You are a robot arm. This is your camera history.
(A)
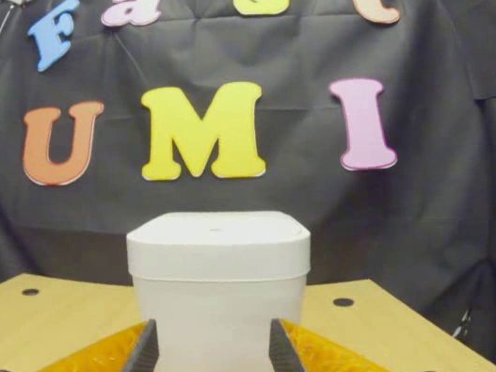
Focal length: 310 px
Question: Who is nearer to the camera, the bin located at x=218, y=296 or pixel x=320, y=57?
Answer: bin located at x=218, y=296

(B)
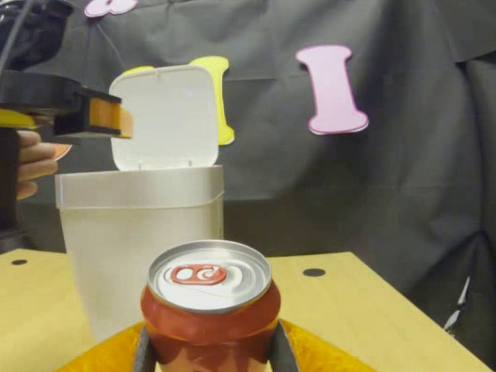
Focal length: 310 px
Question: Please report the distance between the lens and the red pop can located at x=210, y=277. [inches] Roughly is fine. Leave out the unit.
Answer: 4

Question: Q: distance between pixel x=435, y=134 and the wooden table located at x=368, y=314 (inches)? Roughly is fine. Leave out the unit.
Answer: 24

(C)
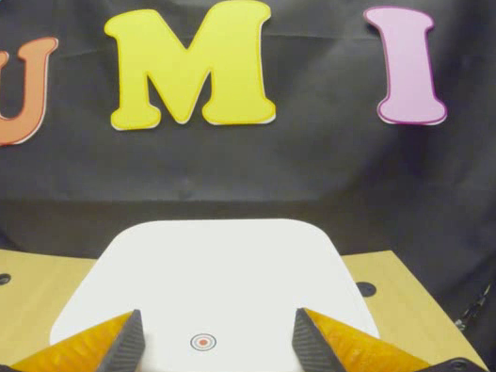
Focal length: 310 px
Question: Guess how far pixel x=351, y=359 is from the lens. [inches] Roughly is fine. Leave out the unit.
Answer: 4

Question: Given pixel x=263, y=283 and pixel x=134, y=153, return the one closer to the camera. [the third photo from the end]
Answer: pixel x=263, y=283

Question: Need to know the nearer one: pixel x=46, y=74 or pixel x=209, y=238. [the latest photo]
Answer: pixel x=209, y=238

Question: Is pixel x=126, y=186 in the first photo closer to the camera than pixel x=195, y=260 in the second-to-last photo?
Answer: no

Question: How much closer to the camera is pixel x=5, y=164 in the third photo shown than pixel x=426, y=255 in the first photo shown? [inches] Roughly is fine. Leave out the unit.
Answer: 8

